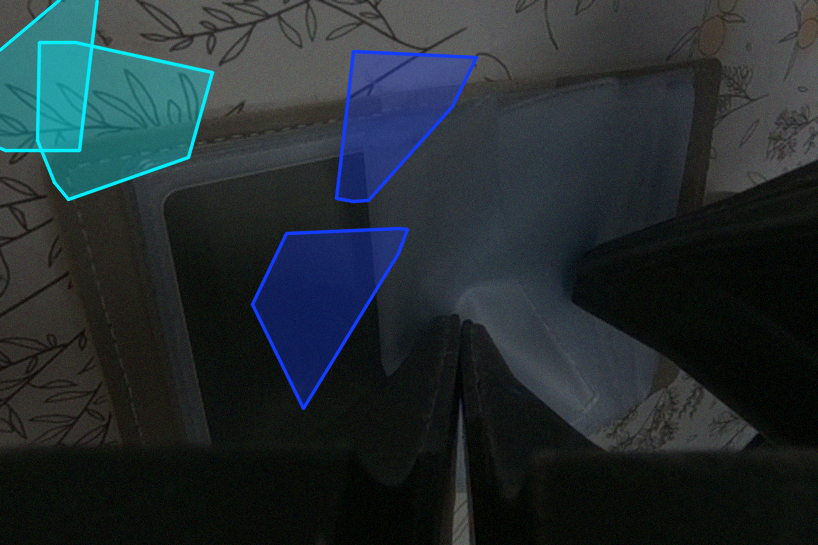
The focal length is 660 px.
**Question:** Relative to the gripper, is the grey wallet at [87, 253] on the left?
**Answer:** yep

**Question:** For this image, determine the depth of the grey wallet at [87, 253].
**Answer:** around 11.0 cm

